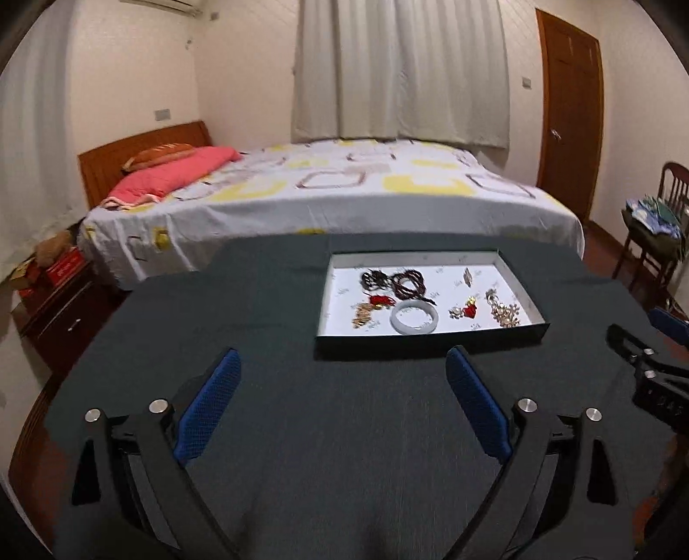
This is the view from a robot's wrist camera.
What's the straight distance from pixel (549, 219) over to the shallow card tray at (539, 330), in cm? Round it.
Approximately 49 cm.
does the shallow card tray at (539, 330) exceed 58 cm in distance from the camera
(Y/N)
N
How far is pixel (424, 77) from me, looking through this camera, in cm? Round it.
Around 142 cm.
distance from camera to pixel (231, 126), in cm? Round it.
Close to 184 cm.
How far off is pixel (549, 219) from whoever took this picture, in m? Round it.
Maybe 0.58 m.
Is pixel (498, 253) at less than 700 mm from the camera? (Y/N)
Y
